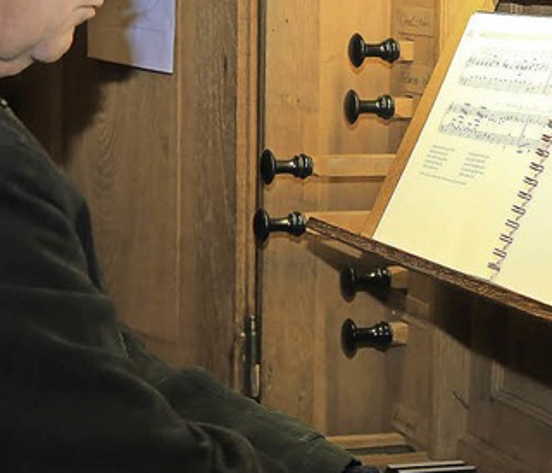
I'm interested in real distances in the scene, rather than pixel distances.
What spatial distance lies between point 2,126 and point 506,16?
37.0 inches

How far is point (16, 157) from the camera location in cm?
129

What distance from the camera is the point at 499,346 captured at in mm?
2341

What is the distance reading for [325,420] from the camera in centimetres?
260

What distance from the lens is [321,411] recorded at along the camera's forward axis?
259 centimetres

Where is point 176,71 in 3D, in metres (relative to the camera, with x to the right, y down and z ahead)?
(-0.16, -0.27, 2.55)

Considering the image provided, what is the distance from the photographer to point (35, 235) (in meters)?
1.28

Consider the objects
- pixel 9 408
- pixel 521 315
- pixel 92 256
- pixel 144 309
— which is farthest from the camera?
pixel 144 309

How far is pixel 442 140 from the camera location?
2092 millimetres

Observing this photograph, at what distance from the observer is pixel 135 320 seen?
2742 millimetres

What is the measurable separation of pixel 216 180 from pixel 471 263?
2.18ft

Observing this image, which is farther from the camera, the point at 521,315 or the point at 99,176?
the point at 99,176

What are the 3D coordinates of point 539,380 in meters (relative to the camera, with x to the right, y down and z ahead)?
(0.37, 0.20, 2.25)

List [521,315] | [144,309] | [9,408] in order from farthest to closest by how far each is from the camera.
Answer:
[144,309]
[521,315]
[9,408]

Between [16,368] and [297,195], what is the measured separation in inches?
50.4

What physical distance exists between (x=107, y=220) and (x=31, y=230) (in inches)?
59.8

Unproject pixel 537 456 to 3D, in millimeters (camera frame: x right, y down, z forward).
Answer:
(371, 312, 2258)

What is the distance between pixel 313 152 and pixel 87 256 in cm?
107

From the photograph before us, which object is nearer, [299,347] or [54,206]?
[54,206]

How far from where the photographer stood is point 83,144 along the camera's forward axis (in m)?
2.85

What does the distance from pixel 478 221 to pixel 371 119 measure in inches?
24.9

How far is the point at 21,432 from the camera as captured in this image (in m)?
1.26
